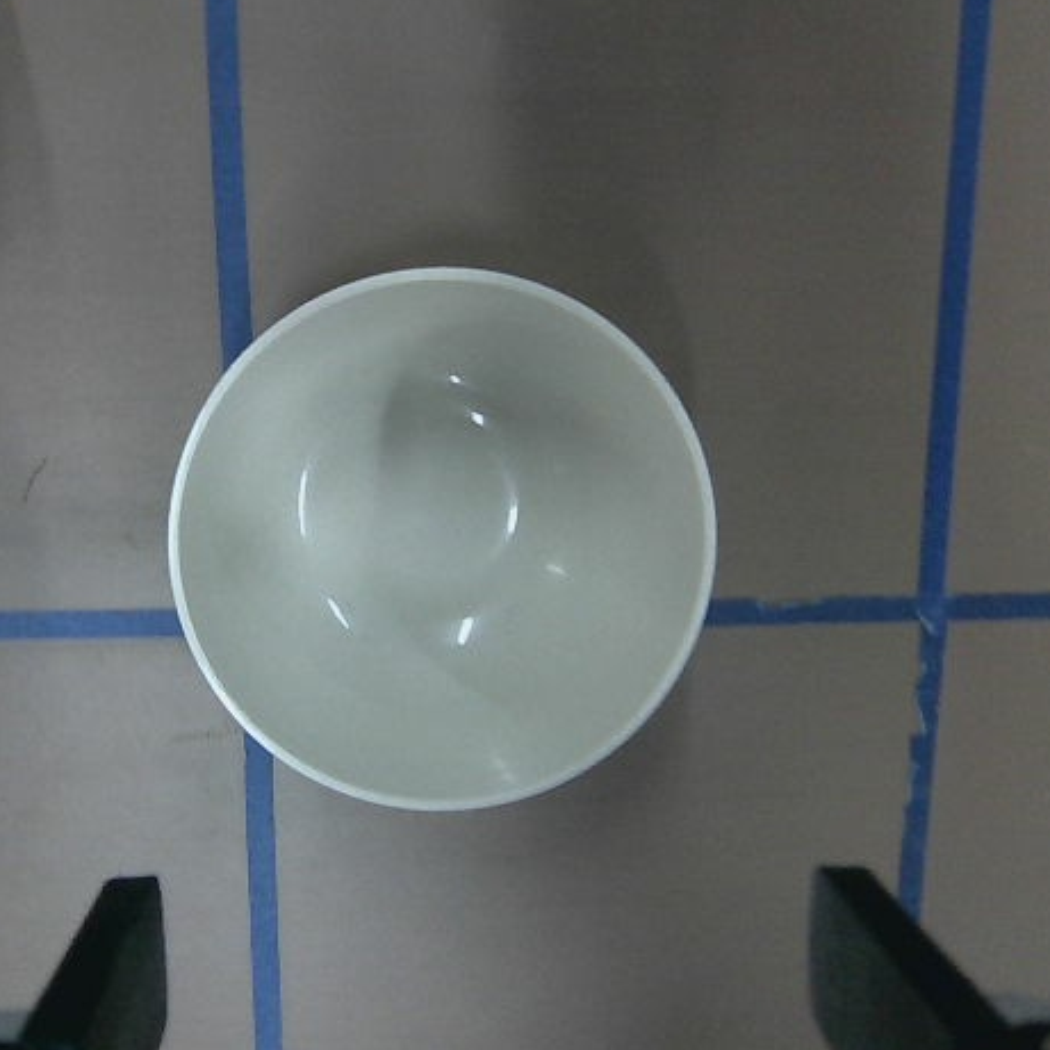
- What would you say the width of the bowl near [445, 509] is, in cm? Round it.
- 15 centimetres
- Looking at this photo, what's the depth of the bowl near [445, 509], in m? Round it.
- 0.36 metres
